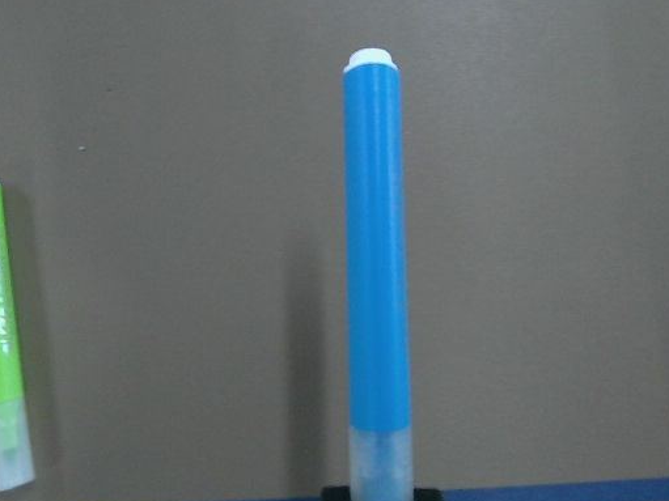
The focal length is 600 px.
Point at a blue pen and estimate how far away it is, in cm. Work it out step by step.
Location: (379, 359)
Endpoints: (348, 280), (404, 278)
Size in pixels = sqrt((404 - 348)**2 + (280 - 278)**2) = 56 px
Actual size ~ 1.4 cm
Distance = focal length * actual size / size in pixels = 600 * 1.4 / 56 = 15.0 cm
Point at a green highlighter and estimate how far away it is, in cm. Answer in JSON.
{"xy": [7, 428], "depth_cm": 26.1}
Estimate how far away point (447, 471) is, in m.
0.257
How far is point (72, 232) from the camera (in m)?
0.278
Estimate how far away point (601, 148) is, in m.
0.274
